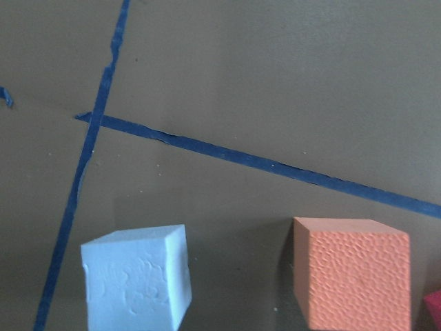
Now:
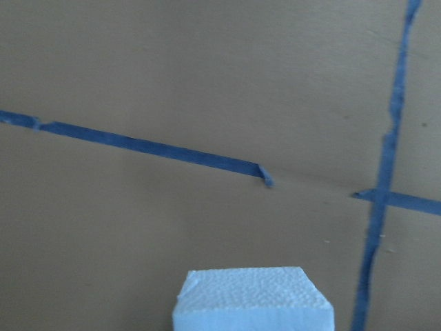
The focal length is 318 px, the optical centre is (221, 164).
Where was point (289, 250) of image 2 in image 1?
[21, 160]
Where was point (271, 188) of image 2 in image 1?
[12, 108]
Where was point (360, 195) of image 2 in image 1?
[80, 117]
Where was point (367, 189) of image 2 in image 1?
[86, 112]
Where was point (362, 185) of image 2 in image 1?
[82, 109]
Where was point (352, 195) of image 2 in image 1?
[74, 117]
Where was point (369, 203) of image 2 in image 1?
[87, 123]
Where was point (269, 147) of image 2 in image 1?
[13, 73]
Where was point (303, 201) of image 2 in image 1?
[35, 119]
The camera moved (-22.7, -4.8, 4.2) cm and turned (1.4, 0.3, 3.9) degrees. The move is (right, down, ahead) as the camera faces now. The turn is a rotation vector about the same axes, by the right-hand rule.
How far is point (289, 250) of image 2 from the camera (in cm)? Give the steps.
Same point in image 1: (21, 160)
Lens distortion: small
Without the rotation = (21, 160) rotated by (-1.4, -0.3, -3.9) degrees = (19, 181)
Parallax in x = 19 − 289 = -270 px
Pixels from centre = 19 − 221 = -202 px
Depth = (focal length × move right − pixels from centre × move ahead) / parallax = (318 × (-22.7) − (-202) × 4.2) / (-270) = (-7218.6 − (-848.4)) / (-270) = -6370.2 / (-270) = 23.6 cm
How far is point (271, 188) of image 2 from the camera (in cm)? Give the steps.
Same point in image 1: (12, 108)
Lens distortion: small
Without the rotation = (12, 108) rotated by (-1.4, -0.3, -3.9) degrees = (7, 130)
Parallax in x = 7 − 271 = -264 px
Pixels from centre = 7 − 221 = -214 px
Depth = (focal length × move right − pixels from centre × move ahead) / parallax = (318 × (-22.7) − (-214) × 4.2) / (-264) = (-7218.6 − (-898.8)) / (-264) = -6319.8 / (-264) = 23.9 cm
